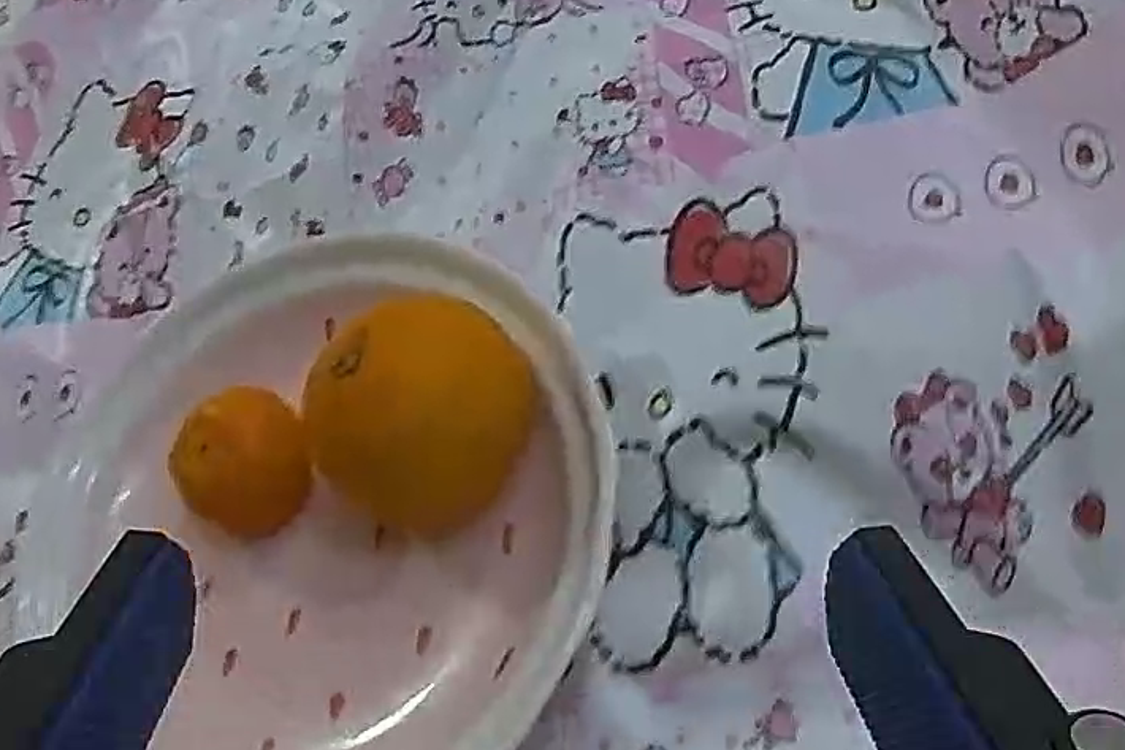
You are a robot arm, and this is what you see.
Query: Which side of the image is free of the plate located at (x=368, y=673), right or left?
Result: Right
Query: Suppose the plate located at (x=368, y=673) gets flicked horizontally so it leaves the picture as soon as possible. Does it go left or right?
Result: Left
